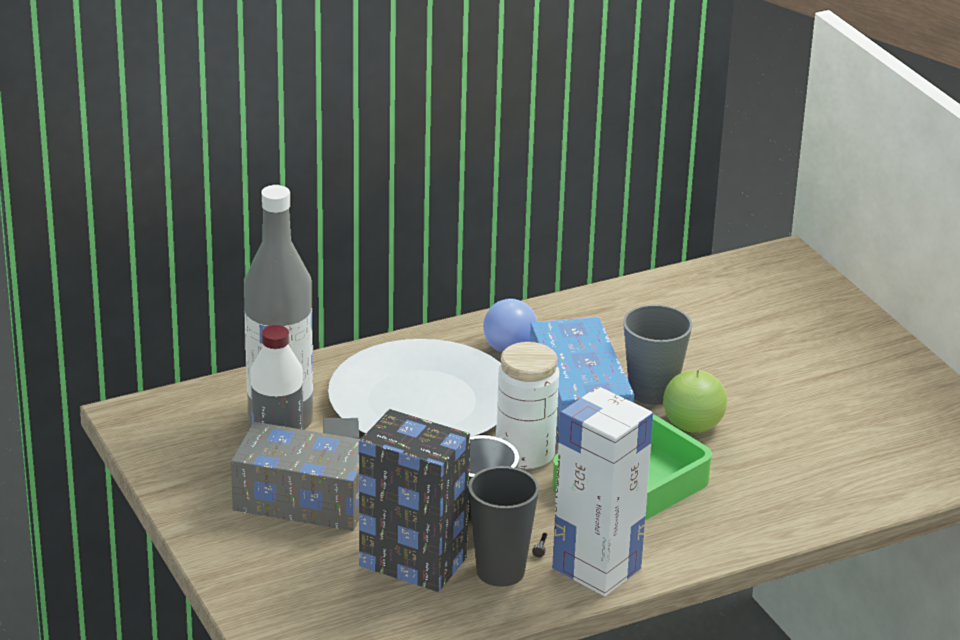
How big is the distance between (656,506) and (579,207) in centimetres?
74.6

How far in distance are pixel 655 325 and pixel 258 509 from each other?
1.781ft

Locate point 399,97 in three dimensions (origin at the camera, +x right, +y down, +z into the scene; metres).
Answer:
(-0.103, -0.285, 3.135)

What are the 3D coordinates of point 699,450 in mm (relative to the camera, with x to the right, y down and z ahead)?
(248, 147, 2763)

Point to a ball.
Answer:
[508, 324]

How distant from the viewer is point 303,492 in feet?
8.739

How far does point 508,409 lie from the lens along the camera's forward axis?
2.740m

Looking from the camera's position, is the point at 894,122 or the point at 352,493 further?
the point at 894,122

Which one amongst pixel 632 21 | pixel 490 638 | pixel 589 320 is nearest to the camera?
pixel 490 638

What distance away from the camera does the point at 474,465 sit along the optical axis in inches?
106.28

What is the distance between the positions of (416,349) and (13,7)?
62.3 centimetres

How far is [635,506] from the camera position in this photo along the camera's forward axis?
256.9cm

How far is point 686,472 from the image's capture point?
272.2cm

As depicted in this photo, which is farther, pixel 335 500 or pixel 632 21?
pixel 632 21

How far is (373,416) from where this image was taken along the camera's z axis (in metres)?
2.852

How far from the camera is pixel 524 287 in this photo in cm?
338.7

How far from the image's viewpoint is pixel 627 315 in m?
2.883

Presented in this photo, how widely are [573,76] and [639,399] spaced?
0.543 meters
